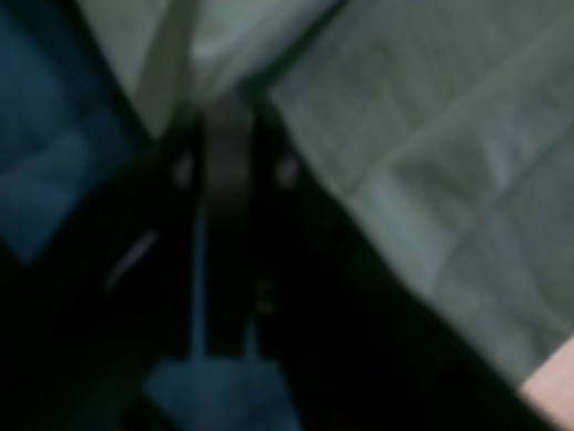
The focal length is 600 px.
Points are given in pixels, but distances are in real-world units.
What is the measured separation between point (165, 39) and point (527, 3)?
0.366 ft

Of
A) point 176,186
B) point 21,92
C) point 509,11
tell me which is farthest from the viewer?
point 509,11

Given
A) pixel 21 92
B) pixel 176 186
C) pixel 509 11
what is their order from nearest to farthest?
pixel 176 186 → pixel 21 92 → pixel 509 11

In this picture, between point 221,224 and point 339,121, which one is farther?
point 339,121

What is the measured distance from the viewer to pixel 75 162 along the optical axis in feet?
0.468

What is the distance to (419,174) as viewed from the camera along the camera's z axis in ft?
0.603

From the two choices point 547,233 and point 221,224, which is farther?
point 547,233

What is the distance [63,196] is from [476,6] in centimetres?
12.8

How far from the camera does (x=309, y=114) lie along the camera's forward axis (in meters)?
0.164

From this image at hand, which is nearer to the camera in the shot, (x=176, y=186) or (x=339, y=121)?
(x=176, y=186)

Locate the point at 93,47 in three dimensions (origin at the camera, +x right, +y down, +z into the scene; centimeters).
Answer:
(-4.6, -4.0, 13.7)

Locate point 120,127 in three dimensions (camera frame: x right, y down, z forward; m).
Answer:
(-0.042, -0.022, 0.145)

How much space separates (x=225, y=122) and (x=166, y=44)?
5.3cm

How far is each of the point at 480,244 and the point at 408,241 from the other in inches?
1.17

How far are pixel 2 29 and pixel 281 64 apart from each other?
2.71 inches

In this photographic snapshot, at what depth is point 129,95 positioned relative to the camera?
14.4 centimetres

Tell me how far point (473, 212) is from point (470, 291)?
0.028 m

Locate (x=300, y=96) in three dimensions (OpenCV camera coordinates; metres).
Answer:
(0.003, -0.032, 0.162)

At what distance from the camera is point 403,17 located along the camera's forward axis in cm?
16.9

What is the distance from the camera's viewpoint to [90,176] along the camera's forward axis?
0.476ft

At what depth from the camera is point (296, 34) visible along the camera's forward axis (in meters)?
0.155

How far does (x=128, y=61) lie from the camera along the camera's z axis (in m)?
0.141

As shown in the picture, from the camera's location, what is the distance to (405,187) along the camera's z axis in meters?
0.183
